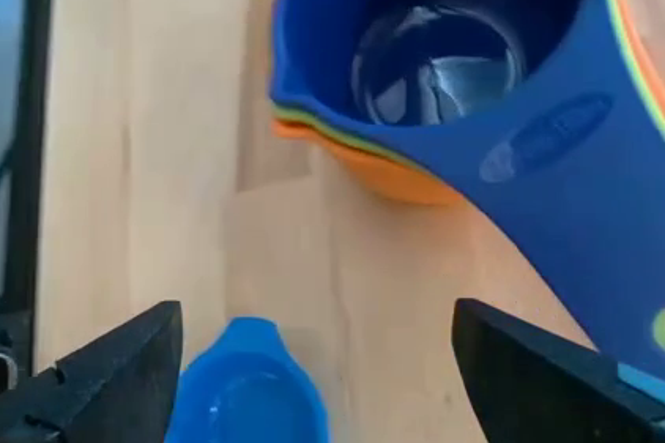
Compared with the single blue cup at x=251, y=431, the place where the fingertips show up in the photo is higher.
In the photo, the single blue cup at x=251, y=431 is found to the left of the gripper.
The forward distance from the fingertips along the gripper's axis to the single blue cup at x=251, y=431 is 3 centimetres.
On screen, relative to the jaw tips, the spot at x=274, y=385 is lower.
